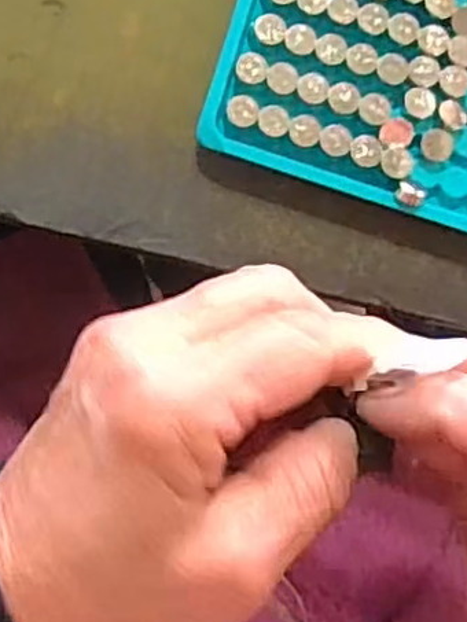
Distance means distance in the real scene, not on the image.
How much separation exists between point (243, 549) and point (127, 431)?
0.041m

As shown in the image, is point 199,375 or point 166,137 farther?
point 166,137

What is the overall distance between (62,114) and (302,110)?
8.7cm

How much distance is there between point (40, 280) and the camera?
45.0 cm

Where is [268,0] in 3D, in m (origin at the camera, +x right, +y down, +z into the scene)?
(0.012, -0.112, 0.291)

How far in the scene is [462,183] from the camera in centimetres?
30.7

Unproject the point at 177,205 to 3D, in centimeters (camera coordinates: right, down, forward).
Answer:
(-2.1, -3.9, 29.9)

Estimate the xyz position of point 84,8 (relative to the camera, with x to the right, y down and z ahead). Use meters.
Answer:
(-0.056, -0.114, 0.295)

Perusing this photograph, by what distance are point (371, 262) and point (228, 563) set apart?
148 mm

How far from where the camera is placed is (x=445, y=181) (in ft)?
1.006

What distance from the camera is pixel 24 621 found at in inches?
7.59

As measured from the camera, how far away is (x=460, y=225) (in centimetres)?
30.7

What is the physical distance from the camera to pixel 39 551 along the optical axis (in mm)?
192

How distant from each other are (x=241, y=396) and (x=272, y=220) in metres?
0.122

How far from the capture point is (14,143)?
0.953ft

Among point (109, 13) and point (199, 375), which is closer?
point (199, 375)

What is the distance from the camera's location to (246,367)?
7.87 inches

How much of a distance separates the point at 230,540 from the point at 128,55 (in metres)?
0.183

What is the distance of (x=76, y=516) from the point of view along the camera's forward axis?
0.190 m

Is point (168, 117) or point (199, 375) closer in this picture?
point (199, 375)
